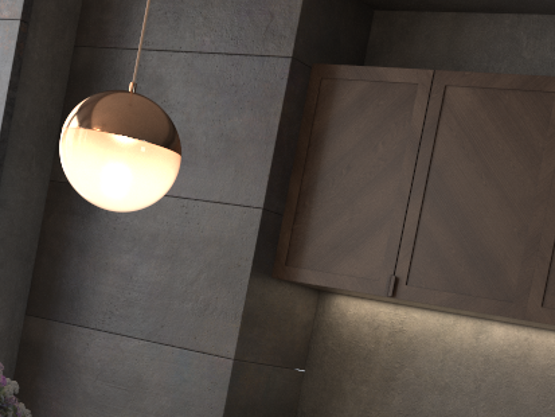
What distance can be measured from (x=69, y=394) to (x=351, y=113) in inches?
67.3

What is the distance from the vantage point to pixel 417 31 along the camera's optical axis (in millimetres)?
5068

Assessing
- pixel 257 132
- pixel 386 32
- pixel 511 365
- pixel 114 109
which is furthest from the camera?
pixel 386 32

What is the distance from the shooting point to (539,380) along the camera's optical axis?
442cm

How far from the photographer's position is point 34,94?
536 cm

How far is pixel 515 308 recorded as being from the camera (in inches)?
164

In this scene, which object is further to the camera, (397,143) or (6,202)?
(6,202)

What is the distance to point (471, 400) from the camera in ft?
15.0

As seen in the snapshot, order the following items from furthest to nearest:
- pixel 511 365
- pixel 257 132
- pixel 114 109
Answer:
pixel 257 132, pixel 511 365, pixel 114 109

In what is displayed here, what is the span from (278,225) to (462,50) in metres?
1.03

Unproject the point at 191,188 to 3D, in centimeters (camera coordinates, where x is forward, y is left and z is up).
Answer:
(497, 35, 7)

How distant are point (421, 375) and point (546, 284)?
814mm

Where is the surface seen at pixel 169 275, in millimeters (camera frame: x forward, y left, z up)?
(4950, 439, -275)

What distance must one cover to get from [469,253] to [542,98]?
1.97 feet

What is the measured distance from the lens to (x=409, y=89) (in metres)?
4.62

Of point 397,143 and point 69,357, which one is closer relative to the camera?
point 397,143

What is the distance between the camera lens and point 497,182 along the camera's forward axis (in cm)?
432

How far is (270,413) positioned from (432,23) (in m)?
1.74

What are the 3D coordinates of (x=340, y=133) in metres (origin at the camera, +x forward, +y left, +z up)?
(4.77, -0.25, 0.29)

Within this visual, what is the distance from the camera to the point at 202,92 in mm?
5036

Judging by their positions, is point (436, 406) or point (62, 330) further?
point (62, 330)

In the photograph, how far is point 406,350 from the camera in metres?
4.79

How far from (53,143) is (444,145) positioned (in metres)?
1.88
